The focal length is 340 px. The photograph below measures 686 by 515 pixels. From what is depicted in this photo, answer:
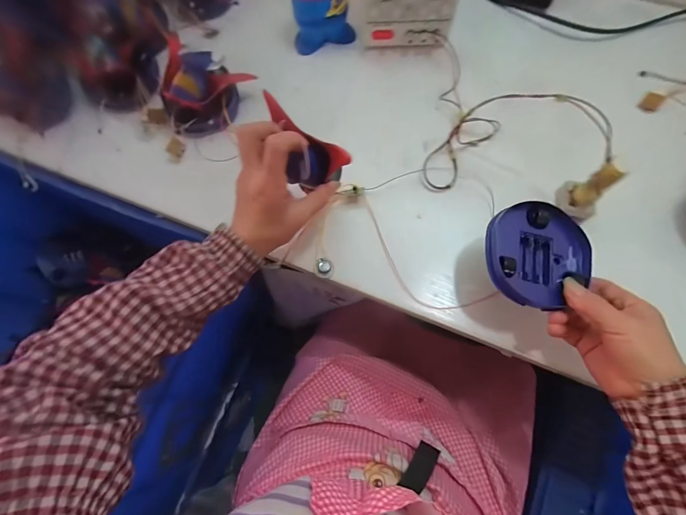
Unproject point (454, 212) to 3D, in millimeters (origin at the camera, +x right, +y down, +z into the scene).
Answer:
(143, -58, 436)

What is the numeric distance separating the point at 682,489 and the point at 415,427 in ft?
0.900

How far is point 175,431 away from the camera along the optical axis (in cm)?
53.7

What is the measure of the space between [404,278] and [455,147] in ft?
0.642

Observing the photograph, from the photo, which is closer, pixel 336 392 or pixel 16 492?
pixel 16 492

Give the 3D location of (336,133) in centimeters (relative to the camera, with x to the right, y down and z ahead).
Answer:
(-1.0, -16.8, 46.2)

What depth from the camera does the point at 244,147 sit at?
0.308 metres

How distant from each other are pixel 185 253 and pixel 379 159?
27.3cm

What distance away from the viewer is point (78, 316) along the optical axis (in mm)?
281

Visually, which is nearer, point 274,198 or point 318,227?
point 274,198

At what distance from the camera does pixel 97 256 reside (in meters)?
0.700

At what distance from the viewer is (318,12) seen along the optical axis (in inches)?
19.09

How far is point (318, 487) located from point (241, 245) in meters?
0.216

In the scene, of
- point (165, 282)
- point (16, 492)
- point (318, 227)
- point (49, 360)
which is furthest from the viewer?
point (318, 227)

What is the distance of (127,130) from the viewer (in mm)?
493

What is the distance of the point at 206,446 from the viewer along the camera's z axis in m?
0.676

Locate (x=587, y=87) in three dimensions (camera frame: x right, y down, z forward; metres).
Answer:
(0.341, -0.237, 0.473)

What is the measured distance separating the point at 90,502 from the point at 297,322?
0.494 metres

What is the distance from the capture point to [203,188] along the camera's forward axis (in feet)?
1.538

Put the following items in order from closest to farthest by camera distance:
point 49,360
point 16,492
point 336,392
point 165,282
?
point 16,492
point 49,360
point 165,282
point 336,392

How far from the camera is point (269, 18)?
0.560 meters

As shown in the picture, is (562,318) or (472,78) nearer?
(562,318)

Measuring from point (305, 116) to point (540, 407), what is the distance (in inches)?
28.11
